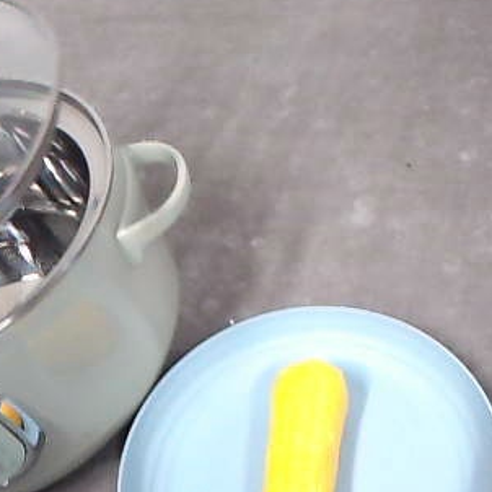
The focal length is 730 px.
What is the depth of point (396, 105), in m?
0.58
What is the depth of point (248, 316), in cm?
48.4
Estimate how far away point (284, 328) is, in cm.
44.7
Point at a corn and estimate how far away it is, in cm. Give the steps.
Location: (302, 479)
Edge pixels: (263, 483), (336, 490)
Apparent size = sqrt((336 - 263)**2 + (490 - 483)**2) = 73 px
Real size ~ 3.7 cm
Depth = focal length * real size / apparent size = 730 * 3.7 / 73 = 37.0 cm
